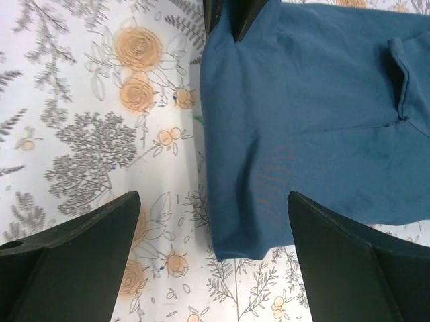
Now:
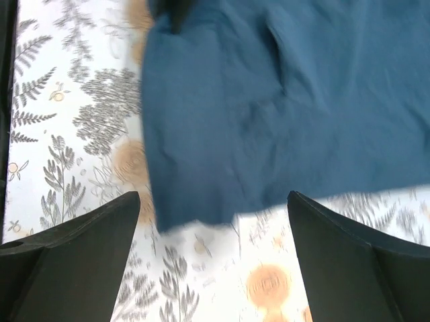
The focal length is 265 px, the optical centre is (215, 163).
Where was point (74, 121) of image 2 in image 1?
[47, 174]
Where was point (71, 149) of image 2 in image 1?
[42, 209]
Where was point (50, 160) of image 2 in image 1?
[14, 224]
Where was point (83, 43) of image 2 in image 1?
[60, 81]
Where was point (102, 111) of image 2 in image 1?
[82, 163]
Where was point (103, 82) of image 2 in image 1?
[84, 128]
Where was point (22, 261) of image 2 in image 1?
on the gripper
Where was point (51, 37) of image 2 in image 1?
[21, 73]
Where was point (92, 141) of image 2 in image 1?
[68, 199]
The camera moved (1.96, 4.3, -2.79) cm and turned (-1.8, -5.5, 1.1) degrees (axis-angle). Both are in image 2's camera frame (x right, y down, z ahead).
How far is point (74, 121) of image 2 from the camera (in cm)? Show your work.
Same point in image 1: (47, 174)
Lens distortion: small
Corrected for the turn = (47, 174) rotated by (1.8, 5.5, -1.1) degrees = (81, 168)
Disparity in y = 168 - 121 = 47 px
Pixels from centre = 168 - 163 = 5 px
Depth = (focal length · move down - pixels from centre · move ahead) / disparity = (265 · 4.3 - 5 · (-2.79)) / 47 = (1139.5 - (-13.95)) / 47 = 1153.45 / 47 = 24.5 cm
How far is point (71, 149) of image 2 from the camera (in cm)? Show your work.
Same point in image 1: (42, 209)
Lens distortion: small
Corrected for the turn = (42, 209) rotated by (1.8, 5.5, -1.1) degrees = (78, 201)
Disparity in y = 201 - 149 = 52 px
Pixels from centre = 201 - 163 = 38 px
Depth = (focal length · move down - pixels from centre · move ahead) / disparity = (265 · 4.3 - 38 · (-2.79)) / 52 = (1139.5 - (-106.02)) / 52 = 1245.52 / 52 = 24.0 cm
